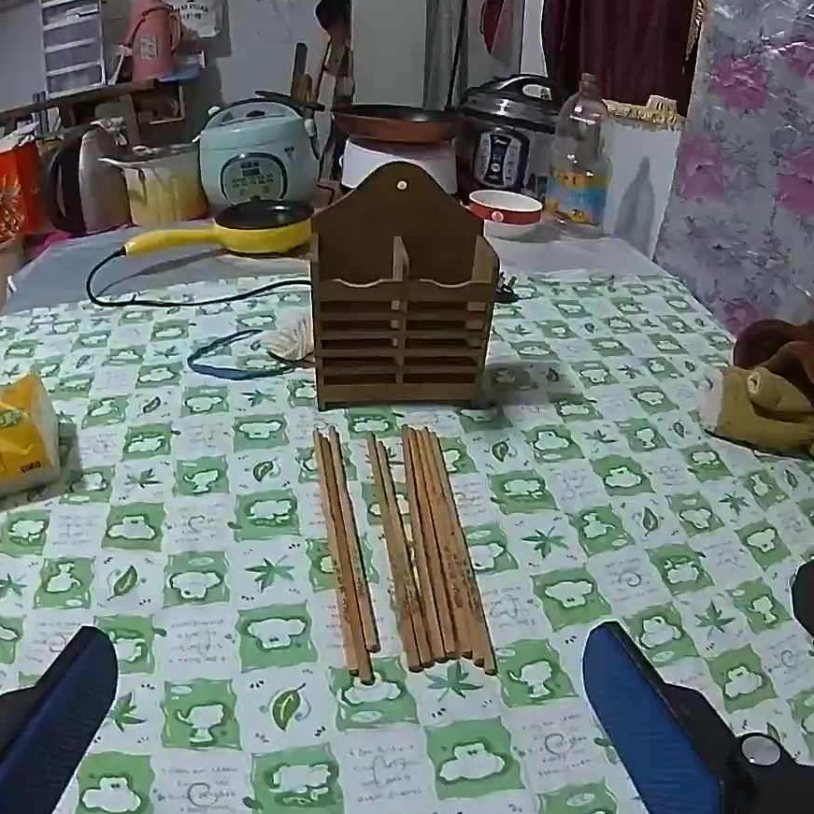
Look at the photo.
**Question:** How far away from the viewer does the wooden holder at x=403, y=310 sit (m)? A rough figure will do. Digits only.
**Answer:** 0.43

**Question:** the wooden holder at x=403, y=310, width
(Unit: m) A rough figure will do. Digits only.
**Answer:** 0.14

